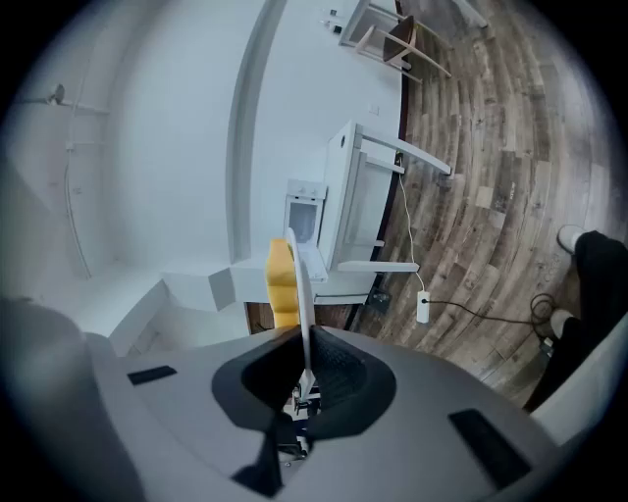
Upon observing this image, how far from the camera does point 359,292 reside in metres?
1.49

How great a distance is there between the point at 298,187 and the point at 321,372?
0.88 meters

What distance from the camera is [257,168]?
1050mm

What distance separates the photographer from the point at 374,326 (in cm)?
148.8

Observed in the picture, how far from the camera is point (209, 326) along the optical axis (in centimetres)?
150.9

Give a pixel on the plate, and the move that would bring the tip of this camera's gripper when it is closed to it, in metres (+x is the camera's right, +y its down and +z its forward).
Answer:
[301, 295], offset (-0.002, -0.022, -0.007)

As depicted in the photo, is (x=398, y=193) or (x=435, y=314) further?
(x=398, y=193)

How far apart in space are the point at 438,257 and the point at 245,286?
62.00 inches

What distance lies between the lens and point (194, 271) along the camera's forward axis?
40.96 inches

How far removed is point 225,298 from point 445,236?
1830mm

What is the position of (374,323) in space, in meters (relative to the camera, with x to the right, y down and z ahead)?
(0.666, 0.802, 1.491)

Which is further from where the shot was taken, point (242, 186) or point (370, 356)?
point (242, 186)

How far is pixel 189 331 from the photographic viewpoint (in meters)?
1.51

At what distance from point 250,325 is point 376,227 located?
1855 mm

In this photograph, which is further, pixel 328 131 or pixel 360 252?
pixel 360 252

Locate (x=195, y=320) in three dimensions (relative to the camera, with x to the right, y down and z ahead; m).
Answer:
(-1.458, 0.850, 1.437)

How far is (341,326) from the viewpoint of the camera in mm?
1952

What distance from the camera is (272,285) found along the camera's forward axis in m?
0.10

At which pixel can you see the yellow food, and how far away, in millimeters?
(282,285), 100 millimeters
